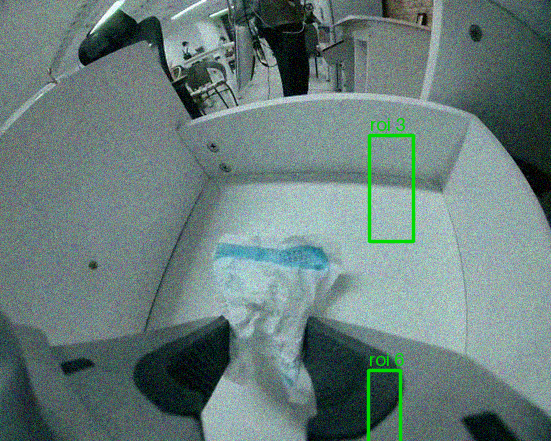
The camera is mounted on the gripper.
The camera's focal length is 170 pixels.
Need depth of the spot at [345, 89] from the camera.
45.4 in
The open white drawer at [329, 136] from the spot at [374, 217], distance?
3.3 in
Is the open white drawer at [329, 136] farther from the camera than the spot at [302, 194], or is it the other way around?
the spot at [302, 194]
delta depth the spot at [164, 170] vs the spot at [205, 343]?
3.5 in
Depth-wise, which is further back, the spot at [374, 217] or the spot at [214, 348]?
the spot at [374, 217]
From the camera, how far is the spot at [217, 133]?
6.3 in
